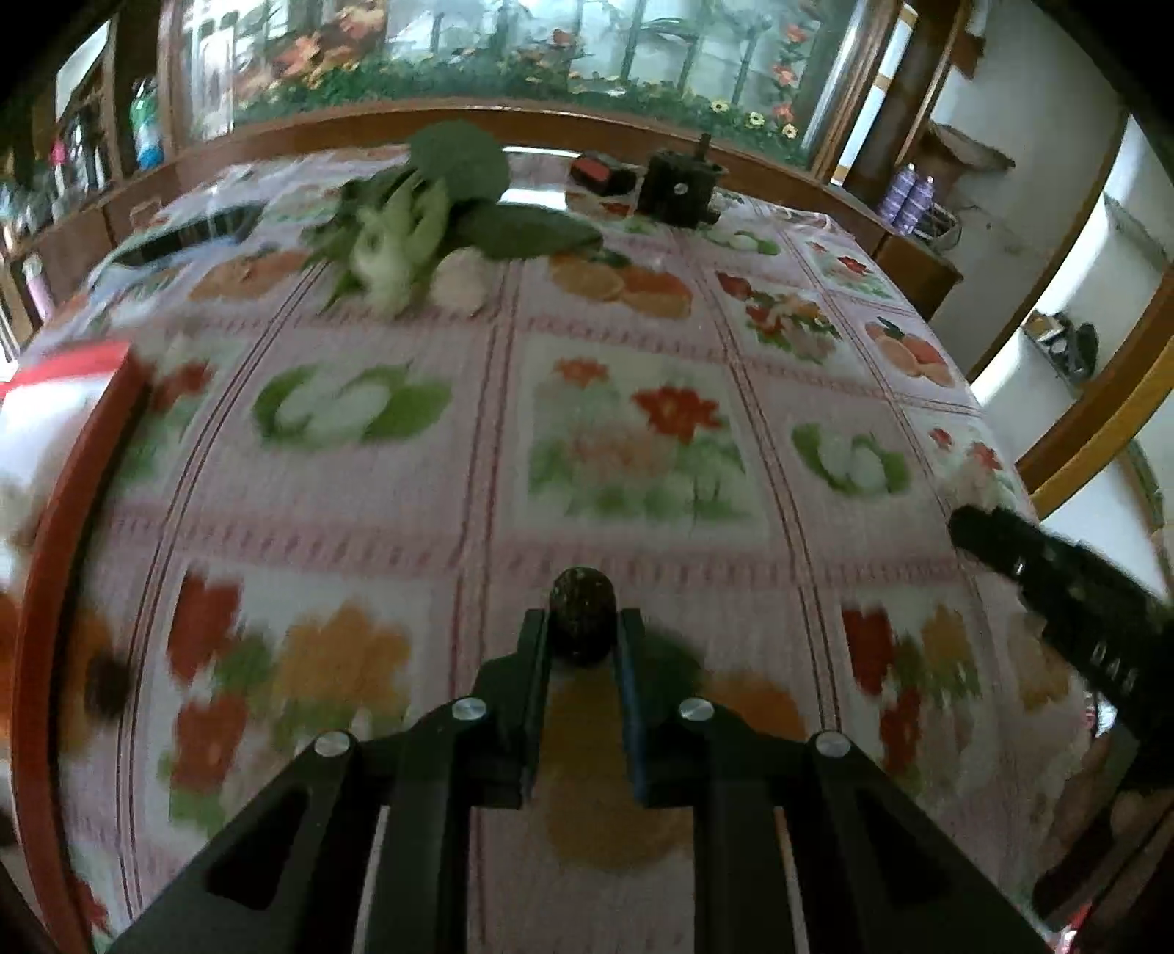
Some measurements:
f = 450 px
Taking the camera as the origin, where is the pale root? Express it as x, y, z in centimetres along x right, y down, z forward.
(-5.5, -10.1, 18.3)
